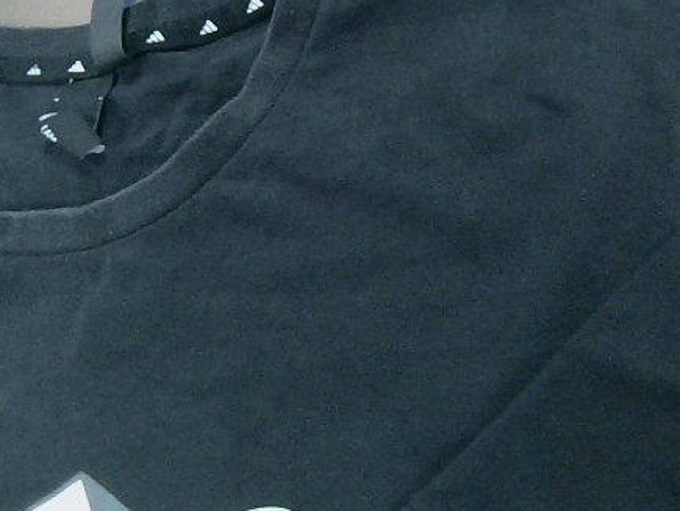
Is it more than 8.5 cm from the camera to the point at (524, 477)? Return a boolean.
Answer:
true
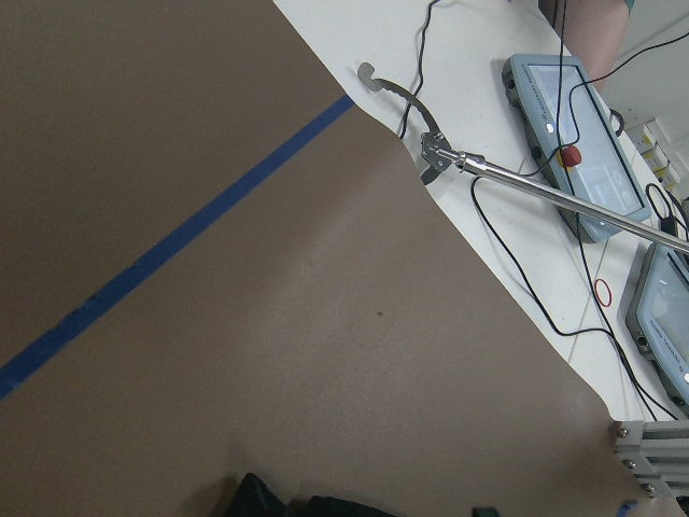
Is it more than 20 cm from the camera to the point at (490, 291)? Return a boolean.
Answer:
true
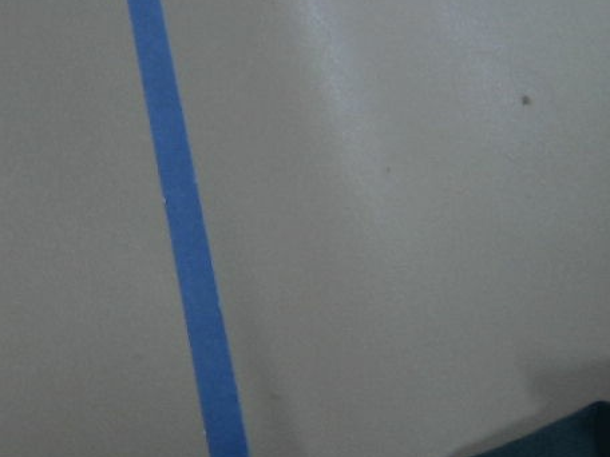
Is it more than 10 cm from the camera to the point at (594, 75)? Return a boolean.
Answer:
true
